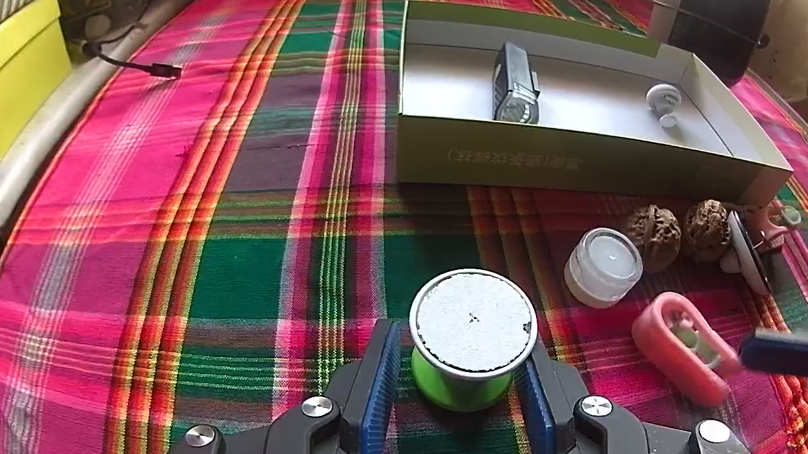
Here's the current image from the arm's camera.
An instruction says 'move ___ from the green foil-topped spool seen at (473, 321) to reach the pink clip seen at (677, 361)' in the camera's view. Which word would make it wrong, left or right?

left

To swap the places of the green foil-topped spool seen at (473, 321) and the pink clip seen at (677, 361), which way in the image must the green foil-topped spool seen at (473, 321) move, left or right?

right

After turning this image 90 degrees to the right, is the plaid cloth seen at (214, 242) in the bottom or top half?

top

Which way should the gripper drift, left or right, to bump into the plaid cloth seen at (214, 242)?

left

